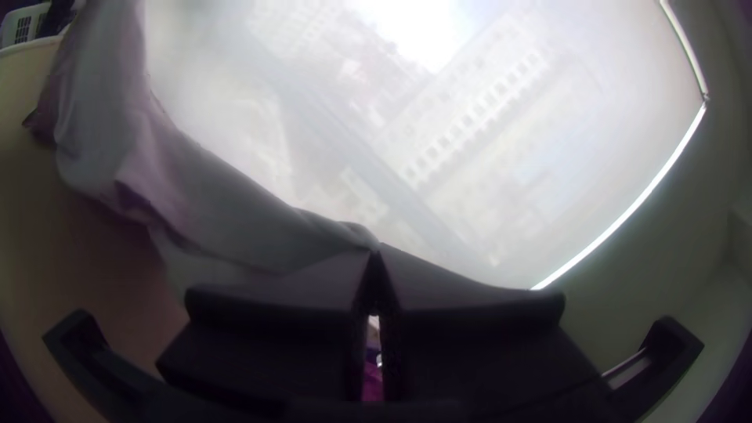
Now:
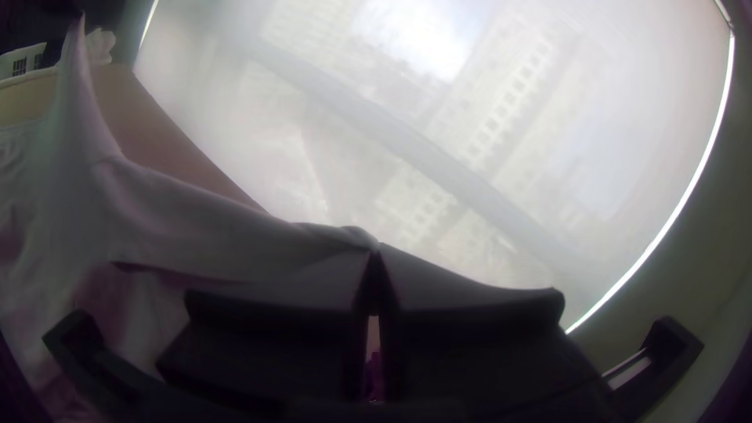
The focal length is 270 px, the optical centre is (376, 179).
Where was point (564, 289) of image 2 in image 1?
hidden
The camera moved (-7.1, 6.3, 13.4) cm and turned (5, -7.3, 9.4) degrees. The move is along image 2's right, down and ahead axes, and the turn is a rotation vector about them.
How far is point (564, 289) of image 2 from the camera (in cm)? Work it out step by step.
Match in image 1: hidden, so can't triangulate
Depth ≈ 50.8 cm
